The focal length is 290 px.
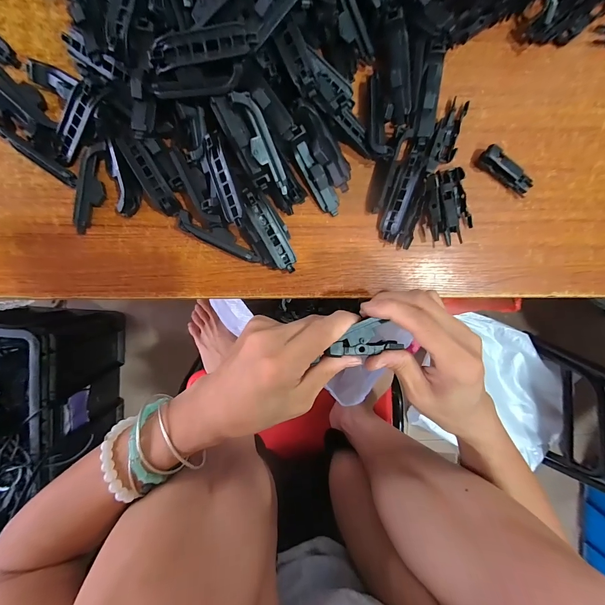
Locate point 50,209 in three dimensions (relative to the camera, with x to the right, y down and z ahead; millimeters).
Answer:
(-219, -81, 255)

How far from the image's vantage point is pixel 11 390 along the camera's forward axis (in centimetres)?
57.9

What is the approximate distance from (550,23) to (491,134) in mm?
89

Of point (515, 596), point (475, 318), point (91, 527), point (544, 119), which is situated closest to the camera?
point (515, 596)

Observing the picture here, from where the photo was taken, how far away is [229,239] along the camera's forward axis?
0.255 meters

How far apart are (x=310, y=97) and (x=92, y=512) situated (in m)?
0.345

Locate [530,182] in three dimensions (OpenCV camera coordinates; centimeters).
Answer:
(21.0, -11.1, 27.1)

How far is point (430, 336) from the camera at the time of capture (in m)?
0.186

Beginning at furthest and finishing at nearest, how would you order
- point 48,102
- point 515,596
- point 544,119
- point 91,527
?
point 544,119
point 48,102
point 91,527
point 515,596

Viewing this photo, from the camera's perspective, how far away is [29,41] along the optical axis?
24.2cm

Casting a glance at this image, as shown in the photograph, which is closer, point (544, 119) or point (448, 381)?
point (448, 381)

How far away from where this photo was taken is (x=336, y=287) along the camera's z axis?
274 mm

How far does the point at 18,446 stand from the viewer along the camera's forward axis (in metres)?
0.556

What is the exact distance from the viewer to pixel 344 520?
1.021 ft

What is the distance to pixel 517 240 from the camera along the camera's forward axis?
280mm

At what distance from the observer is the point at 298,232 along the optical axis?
267mm

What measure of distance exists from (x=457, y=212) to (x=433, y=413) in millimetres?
179

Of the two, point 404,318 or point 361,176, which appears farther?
point 361,176

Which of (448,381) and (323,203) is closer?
(448,381)

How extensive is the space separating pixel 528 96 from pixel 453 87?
7.3 cm

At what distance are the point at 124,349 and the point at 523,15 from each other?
98.4 cm

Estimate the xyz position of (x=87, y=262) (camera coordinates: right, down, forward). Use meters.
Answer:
(-0.189, -0.035, 0.258)

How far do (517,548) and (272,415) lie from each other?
162mm
